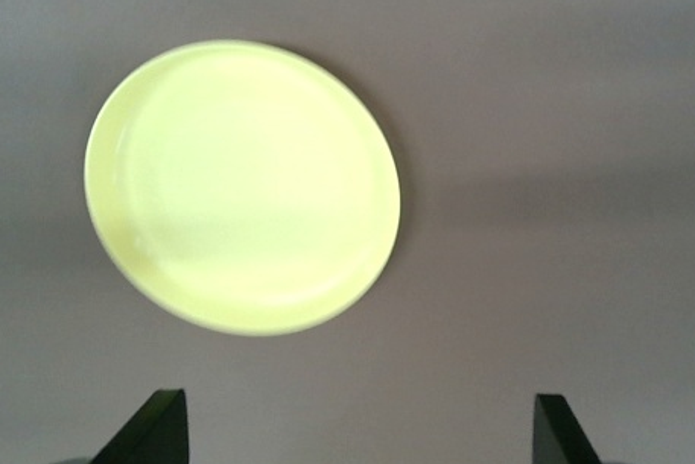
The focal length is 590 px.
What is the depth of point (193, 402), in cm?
42.5
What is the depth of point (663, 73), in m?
0.334
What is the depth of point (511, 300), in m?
0.392
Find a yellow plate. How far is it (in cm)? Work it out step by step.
Position in the image: (241, 177)
Edge pixels: (85, 187), (397, 187)
Span in pixels = 397 - 85 = 312 px
Real span ≈ 18.5 cm
Distance = focal length × real span / span in pixels = 590 × 18.5 / 312 = 35.0 cm
